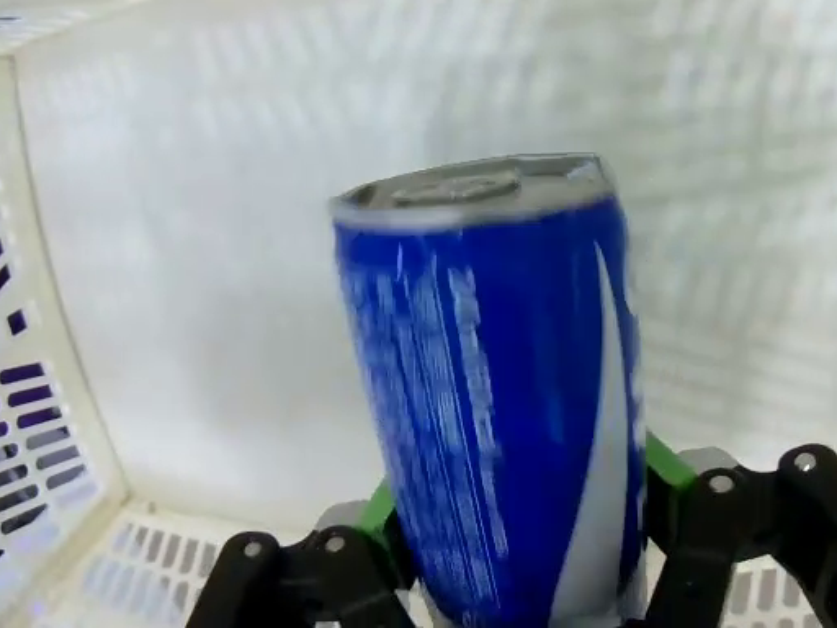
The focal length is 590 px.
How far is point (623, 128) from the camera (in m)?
0.168
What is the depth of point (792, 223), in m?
0.172
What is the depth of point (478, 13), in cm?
16.1
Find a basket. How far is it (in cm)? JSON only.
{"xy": [221, 35], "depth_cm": 17.1}
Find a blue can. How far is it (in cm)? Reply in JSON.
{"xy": [483, 269], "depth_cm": 7.6}
